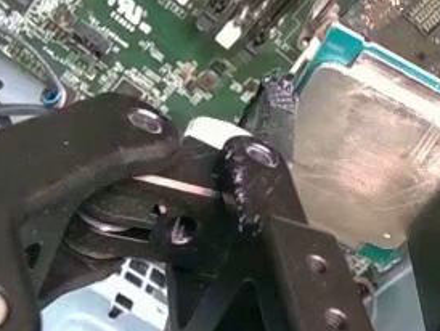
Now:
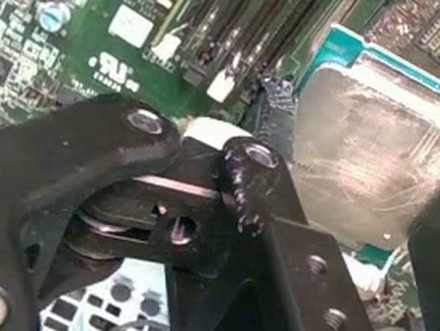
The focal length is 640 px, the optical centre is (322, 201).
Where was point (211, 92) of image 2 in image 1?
[219, 38]
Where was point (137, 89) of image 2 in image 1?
[149, 31]
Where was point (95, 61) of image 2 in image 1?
[113, 1]
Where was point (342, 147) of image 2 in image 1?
moved
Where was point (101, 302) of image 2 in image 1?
hidden
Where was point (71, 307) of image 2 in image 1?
hidden
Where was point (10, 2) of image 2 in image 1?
out of view
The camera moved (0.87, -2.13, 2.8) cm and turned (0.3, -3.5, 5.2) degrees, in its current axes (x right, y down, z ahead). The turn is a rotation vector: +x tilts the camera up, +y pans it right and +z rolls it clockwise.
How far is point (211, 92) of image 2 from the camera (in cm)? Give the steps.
In image 1: (219, 38)
Lens distortion: small
Corrected for the turn = (219, 38) rotated by (-0.3, 3.5, -5.2) degrees = (245, 51)
Disparity in y = 51 - 92 = -41 px
Pixels from centre = 51 - 201 = -150 px
Depth = (focal length * move down - pixels from centre * move ahead) / disparity = (640 * (-2.13) - (-150) * 2.8) / (-41) = (-1363.2 - (-420)) / (-41) = -943.2 / (-41) = 23.0 cm
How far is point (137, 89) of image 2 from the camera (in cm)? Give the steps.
In image 1: (149, 31)
Lens distortion: small
Corrected for the turn = (149, 31) rotated by (-0.3, 3.5, -5.2) degrees = (176, 51)
Disparity in x = 176 - 137 = 39 px
Pixels from centre = 176 - 322 = -146 px
Depth = (focal length * move right - pixels from centre * move ahead) / disparity = (640 * 0.87 - (-146) * 2.8) / 39 = (556.8 - (-408.8)) / 39 = 965.6 / 39 = 24.8 cm
